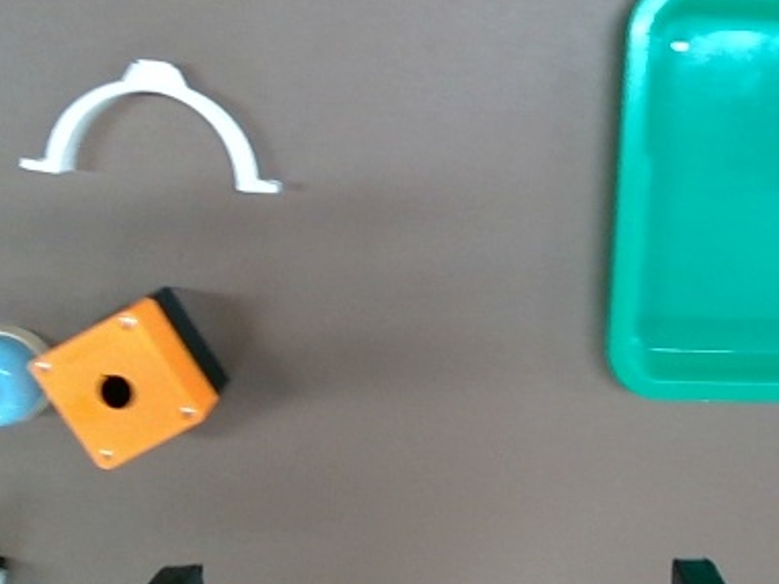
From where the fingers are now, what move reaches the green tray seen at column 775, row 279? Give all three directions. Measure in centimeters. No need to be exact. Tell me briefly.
It's 20 centimeters right, 2 centimeters up and 37 centimeters forward.
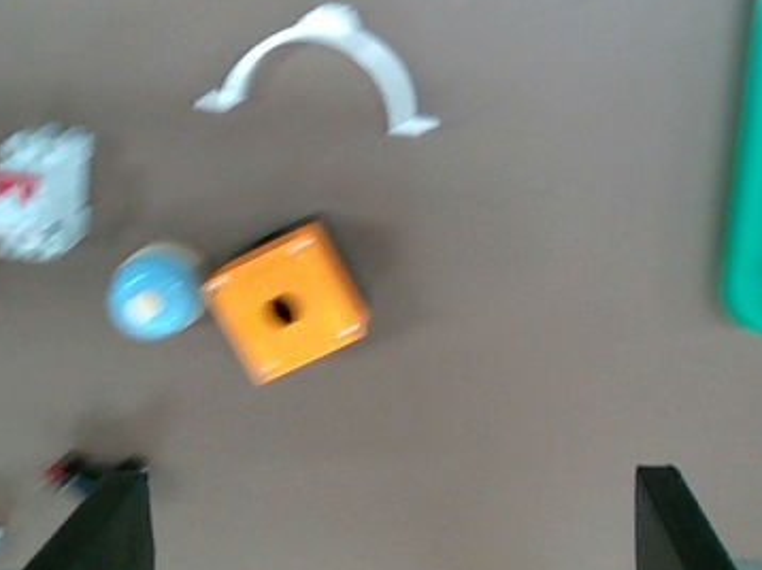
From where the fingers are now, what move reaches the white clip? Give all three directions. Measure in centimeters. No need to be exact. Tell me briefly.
It's 6 centimeters left, 12 centimeters up and 40 centimeters forward.
